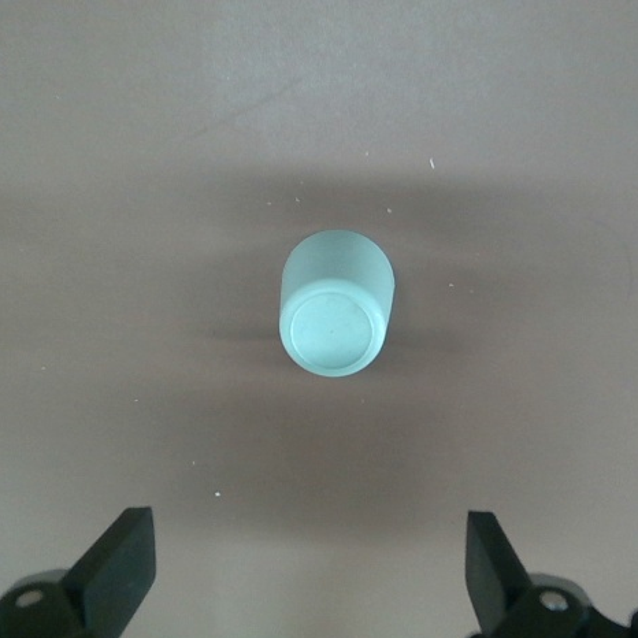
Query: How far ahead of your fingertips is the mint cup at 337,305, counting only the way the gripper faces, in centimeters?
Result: 12
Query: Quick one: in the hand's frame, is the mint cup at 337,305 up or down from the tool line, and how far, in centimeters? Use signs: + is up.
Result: 6
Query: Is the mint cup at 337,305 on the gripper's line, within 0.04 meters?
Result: no
